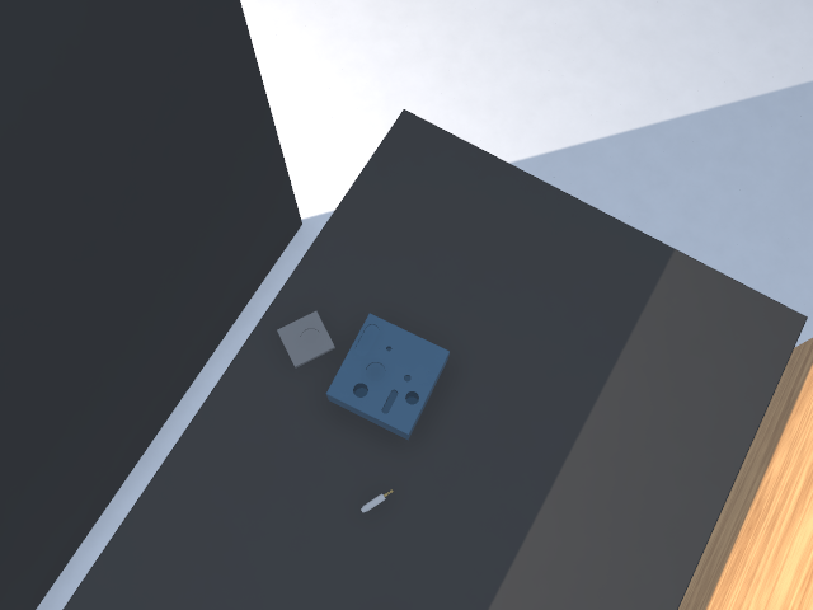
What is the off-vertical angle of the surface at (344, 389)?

90°

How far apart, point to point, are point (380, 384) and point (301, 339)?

14 centimetres

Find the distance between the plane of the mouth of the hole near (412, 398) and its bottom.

4 centimetres

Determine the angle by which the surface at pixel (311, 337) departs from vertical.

88°

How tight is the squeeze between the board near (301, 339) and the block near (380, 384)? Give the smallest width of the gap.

3 centimetres

